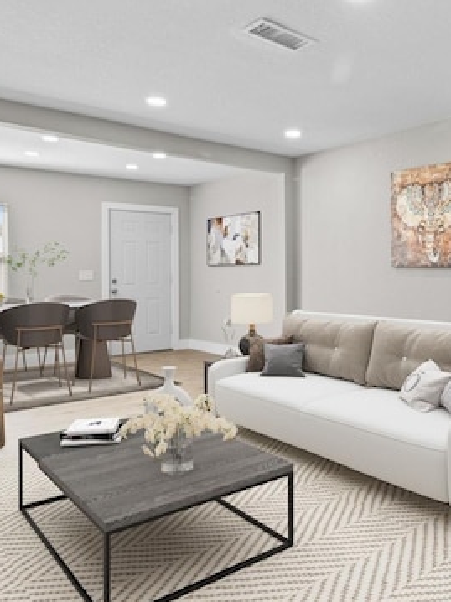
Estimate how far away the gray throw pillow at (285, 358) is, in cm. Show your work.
Edge pixels: (264, 360), (303, 360)
Real size: about 27.8 cm
Apparent size = 303 - 264 = 39 px
Focal length: about 550 px
Distance = focal length * real size / apparent size = 550 * 27.8 / 39 = 392.1 cm
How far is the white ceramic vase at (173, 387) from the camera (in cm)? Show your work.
Edge pixels: (164, 365), (185, 405)
Real size: about 22.2 cm
Apparent size = sqrt((185 - 164)^2 + (405 - 365)^2) = 45 px
Distance = focal length * real size / apparent size = 550 * 22.2 / 45 = 271.3 cm
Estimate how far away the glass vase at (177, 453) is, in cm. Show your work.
Edge pixels: (177, 433), (177, 474)
Real size: about 16.3 cm
Apparent size = 474 - 433 = 41 px
Distance = focal length * real size / apparent size = 550 * 16.3 / 41 = 218.7 cm
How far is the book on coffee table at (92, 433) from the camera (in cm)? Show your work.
Edge pixels: (60, 433), (120, 429)
Real size: about 28.3 cm
Apparent size = sqrt((120 - 60)^2 + (433 - 429)^2) = 60 px
Distance = focal length * real size / apparent size = 550 * 28.3 / 60 = 259.4 cm
